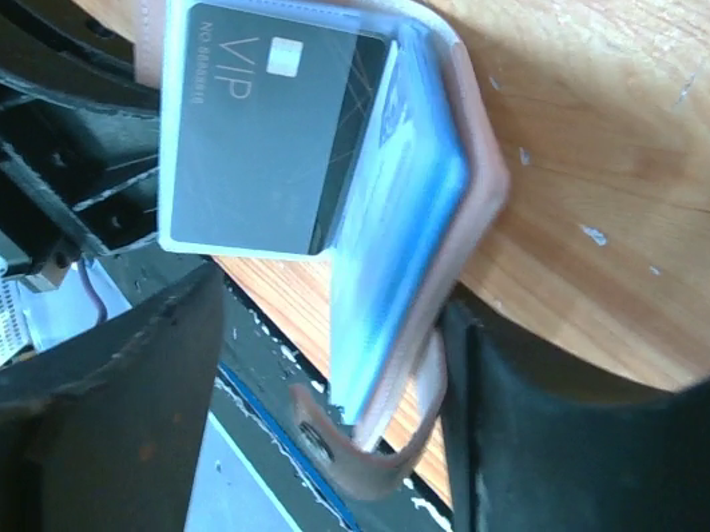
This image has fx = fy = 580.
After mirroring the image top-to-bottom, which would appear higher, the silvery grey credit card located at [280, 74] or the blue strip?
1) the silvery grey credit card
2) the blue strip
Answer: 2)
From the camera's view, which way, right or left, would the gripper need to slide to meet the blue strip?
1) right
2) left
Answer: 2)
If the gripper moved a little to the left in this view, would it get closer to the blue strip?
1) no
2) yes
Answer: 2)
If the camera's view of one object were obstructed by the other after lining them up, which would be doing the obstructing, the blue strip or the silvery grey credit card located at [280, 74]?
1) the blue strip
2) the silvery grey credit card
Answer: 2)
